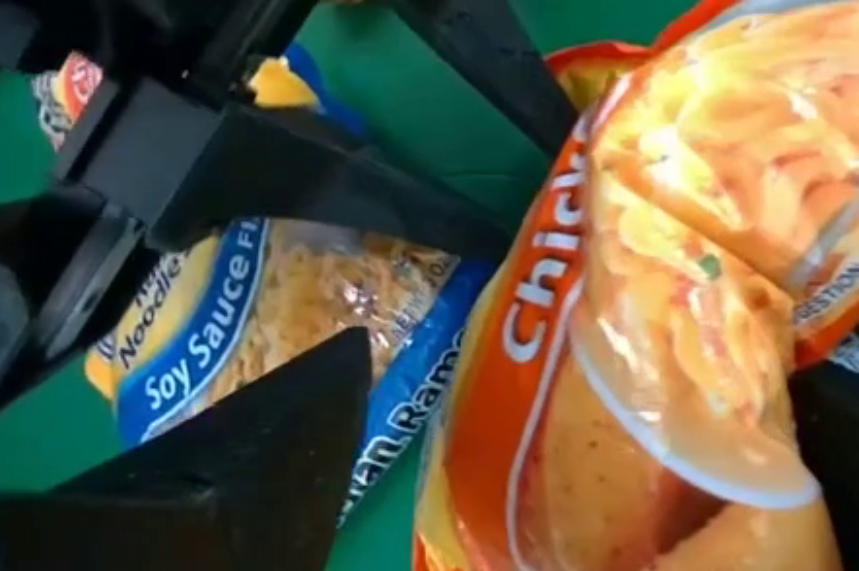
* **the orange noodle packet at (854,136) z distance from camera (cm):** 7.4
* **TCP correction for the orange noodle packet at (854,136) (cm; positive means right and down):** 3.1, -4.2
